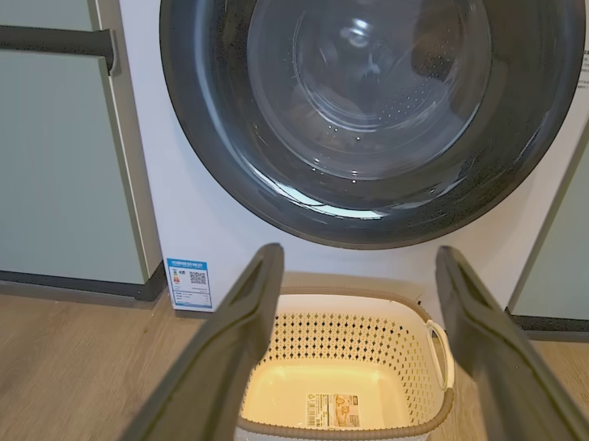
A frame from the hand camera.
Input: What distance separates the door located at [366, 61] from the camera (cm)? Roughly is fine. Answer in JSON.
Output: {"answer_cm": 50}
Input: Please report the distance between the lens and point [561, 238]. Use cm. Roughly is fine. Answer in JSON.
Output: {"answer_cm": 59}
Input: So how far is point [354, 77] from point [516, 405] (cm)? Roughly is fine. Answer in JSON.
Output: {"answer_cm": 51}
Input: What's the spatial distance between the door located at [366, 61] and point [253, 182] (cm)? Roughly is fine. Answer in JSON.
Output: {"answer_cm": 22}
Input: Can you estimate how far point [250, 198] is from point [379, 233] (cm)? Roughly is fine. Answer in JSON.
Output: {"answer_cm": 19}
Input: Determine the distance from point [561, 238] to point [573, 26]. Use cm. Roughly is fine. Answer in JSON.
Output: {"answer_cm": 35}
